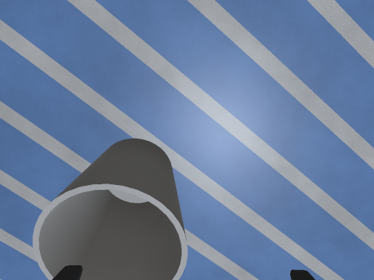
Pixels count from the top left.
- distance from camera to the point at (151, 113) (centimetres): 23
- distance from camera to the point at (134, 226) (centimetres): 23
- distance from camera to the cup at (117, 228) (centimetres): 23
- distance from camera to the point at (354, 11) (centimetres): 20
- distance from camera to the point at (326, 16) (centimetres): 20
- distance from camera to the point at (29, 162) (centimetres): 24
